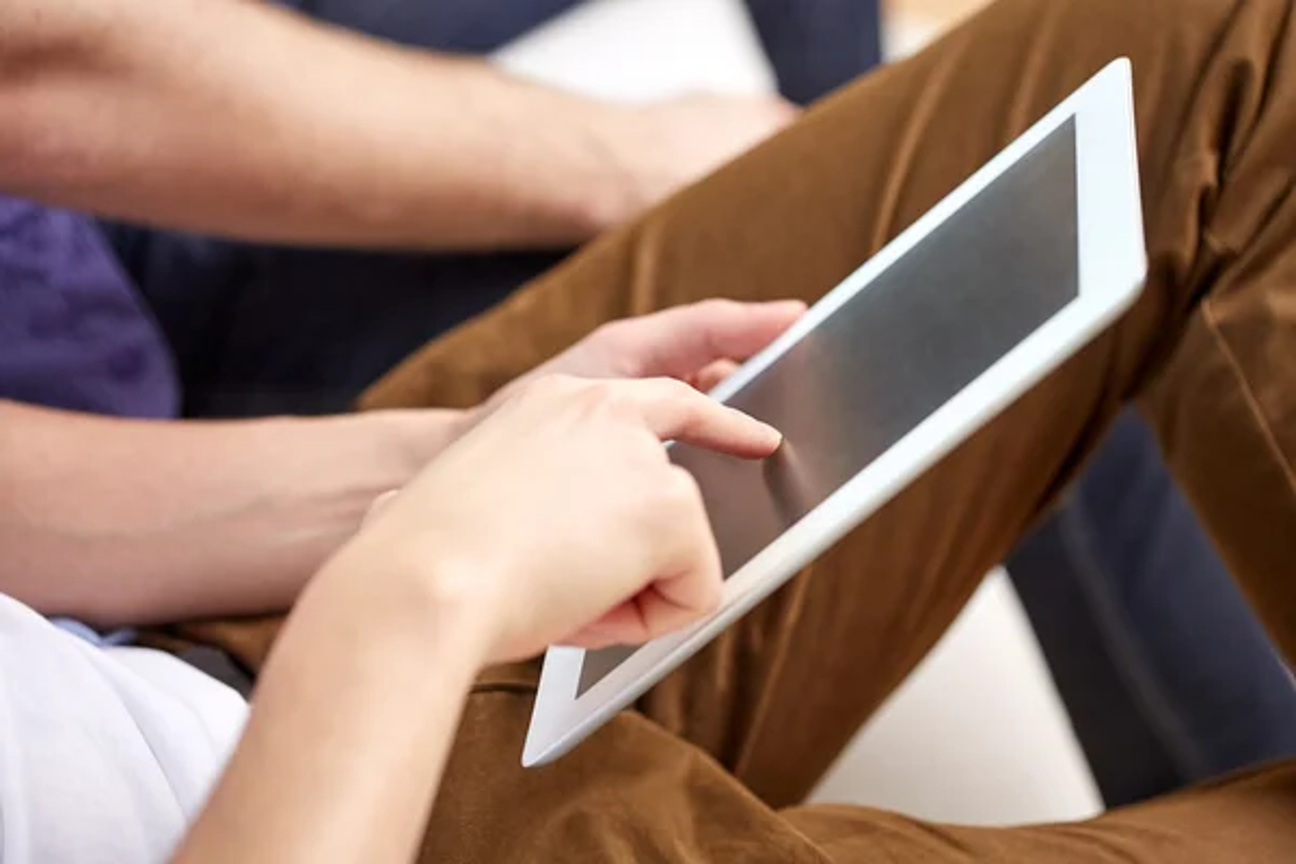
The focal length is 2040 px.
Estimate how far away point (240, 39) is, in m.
0.989
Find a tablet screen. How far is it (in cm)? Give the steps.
Position in the image: (893, 357)
Edge pixels: (577, 694), (1074, 180)
Apparent size = √((1074 − 577)² + (694 − 180)²) = 715 px
Actual size ≈ 26.4 cm
Depth = focal length × actual size / apparent size = 2040 × 26.4 / 715 = 75.3 cm
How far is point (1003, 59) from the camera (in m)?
0.874
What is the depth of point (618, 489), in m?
0.671
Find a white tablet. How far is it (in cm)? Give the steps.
Position in the image: (899, 372)
Edge pixels: (523, 761), (1132, 106)
Apparent size = √((1132 − 523)² + (761 − 106)²) = 894 px
Actual size ≈ 32.5 cm
Depth = focal length × actual size / apparent size = 2040 × 32.5 / 894 = 74.2 cm
